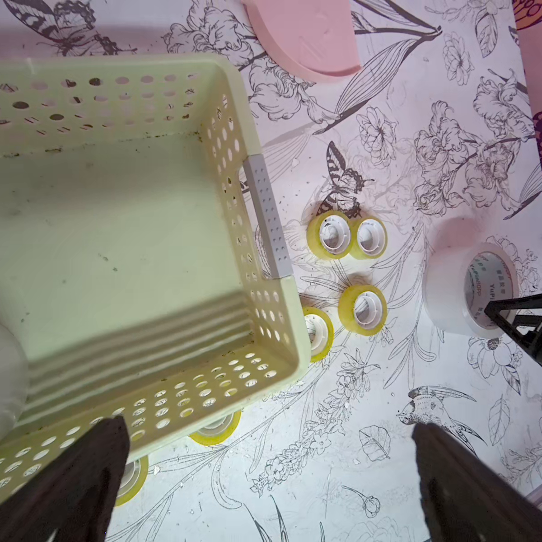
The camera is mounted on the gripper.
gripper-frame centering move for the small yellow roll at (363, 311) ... Right: 100 mm, down: 100 mm
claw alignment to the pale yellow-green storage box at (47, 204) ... Left: 168 mm, up: 23 mm
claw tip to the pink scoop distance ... 355 mm
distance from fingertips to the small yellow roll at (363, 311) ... 251 mm
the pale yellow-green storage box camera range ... 229 mm
